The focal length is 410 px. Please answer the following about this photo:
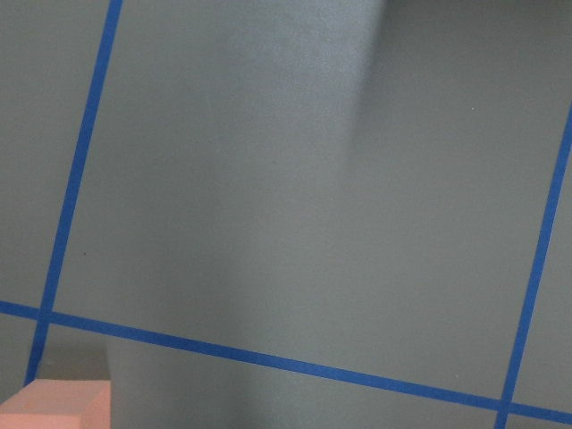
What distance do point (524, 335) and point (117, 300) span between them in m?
0.352

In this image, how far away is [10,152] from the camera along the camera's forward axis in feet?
1.098

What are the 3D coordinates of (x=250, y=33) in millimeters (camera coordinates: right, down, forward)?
(-30, -149, 343)

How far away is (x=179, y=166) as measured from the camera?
34.3 centimetres

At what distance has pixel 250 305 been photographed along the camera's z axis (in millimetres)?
348

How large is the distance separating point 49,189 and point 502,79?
1.290ft

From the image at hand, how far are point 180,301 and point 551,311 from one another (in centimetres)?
32.3

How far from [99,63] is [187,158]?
10.4 centimetres

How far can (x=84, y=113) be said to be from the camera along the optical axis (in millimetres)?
337

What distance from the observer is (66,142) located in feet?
1.106

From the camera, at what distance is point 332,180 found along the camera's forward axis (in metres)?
0.350

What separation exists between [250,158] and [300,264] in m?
0.099

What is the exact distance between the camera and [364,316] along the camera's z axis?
0.354 metres

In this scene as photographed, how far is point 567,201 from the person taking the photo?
361 mm

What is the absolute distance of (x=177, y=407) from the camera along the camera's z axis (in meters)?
0.347

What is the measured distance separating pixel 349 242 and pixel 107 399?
238 millimetres

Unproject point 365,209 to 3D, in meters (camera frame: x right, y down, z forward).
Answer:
(0.067, -0.003, 0.352)

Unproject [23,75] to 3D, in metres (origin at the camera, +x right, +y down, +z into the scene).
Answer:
(-0.213, -0.112, 0.334)
